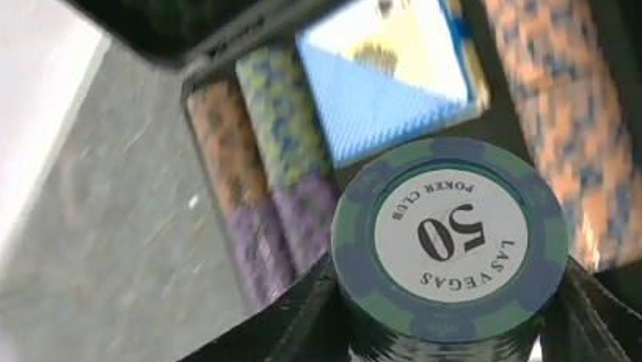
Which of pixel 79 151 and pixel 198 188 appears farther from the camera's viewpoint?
pixel 79 151

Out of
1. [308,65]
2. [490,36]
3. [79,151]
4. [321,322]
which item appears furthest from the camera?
[79,151]

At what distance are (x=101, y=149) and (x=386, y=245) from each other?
21.72 inches

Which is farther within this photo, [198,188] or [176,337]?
[176,337]

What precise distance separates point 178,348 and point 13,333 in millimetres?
355

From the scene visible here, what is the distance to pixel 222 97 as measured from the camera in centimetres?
38.8

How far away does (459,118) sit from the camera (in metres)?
0.277

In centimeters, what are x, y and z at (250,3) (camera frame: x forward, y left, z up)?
(36.8, 3.5, 9.2)

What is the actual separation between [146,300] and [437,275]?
1.802ft

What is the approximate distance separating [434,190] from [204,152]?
29.6 centimetres

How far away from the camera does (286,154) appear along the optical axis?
0.348 m

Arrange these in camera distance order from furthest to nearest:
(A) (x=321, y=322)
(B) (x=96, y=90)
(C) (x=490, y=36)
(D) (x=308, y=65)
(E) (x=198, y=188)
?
(B) (x=96, y=90) → (E) (x=198, y=188) → (D) (x=308, y=65) → (C) (x=490, y=36) → (A) (x=321, y=322)

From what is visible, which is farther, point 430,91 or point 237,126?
point 237,126

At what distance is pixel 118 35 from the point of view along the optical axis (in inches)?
16.37

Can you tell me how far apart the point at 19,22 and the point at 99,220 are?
18.2 cm

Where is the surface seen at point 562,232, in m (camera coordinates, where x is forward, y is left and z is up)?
(0.109, -0.040, -0.009)

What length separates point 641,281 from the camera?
0.246 meters

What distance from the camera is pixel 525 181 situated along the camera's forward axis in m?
0.114

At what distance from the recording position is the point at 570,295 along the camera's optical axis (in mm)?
108

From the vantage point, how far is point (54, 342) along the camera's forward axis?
78.7 cm

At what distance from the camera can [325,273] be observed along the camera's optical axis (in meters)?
0.128

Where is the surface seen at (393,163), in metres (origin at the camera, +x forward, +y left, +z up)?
(0.121, -0.013, 0.003)

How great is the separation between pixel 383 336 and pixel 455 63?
0.181 m
